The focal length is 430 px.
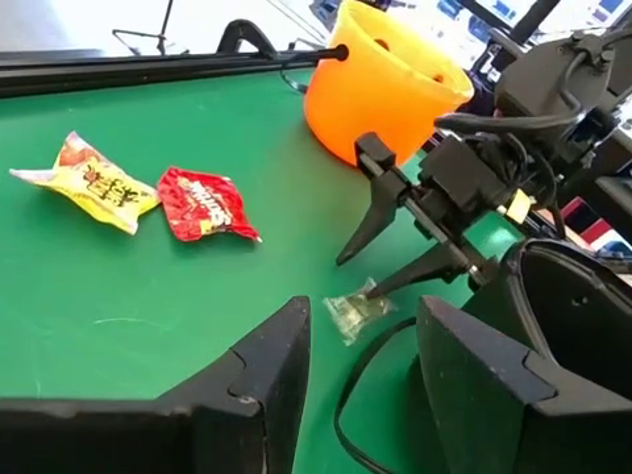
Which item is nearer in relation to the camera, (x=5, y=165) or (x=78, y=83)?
(x=5, y=165)

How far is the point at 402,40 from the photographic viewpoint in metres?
0.542

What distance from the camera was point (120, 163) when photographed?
32.5 cm

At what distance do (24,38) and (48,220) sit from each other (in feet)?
6.191

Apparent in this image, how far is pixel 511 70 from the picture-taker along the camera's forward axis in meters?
0.290

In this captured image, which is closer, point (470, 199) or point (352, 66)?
point (470, 199)

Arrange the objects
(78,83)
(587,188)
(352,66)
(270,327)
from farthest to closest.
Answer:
(587,188), (352,66), (78,83), (270,327)

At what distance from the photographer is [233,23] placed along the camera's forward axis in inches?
22.34

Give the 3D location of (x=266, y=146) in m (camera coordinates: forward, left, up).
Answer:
(0.442, 0.051, 0.093)

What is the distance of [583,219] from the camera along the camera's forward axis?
0.967 m

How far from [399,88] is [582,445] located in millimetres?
410

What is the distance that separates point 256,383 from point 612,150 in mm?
1012

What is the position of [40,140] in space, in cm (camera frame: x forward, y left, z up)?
(30.3, 19.9, 7.0)

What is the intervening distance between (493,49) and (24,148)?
104.4cm

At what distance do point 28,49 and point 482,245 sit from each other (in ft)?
6.186

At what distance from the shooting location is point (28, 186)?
27.2 cm

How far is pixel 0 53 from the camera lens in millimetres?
1553

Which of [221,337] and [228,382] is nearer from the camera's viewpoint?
[228,382]

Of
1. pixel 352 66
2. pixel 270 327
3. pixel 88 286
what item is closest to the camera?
pixel 270 327

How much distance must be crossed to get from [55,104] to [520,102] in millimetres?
347

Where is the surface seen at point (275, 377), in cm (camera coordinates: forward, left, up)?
(6.7, 0.6, -2.2)

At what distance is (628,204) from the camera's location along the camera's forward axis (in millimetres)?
846

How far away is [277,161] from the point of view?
1.425ft
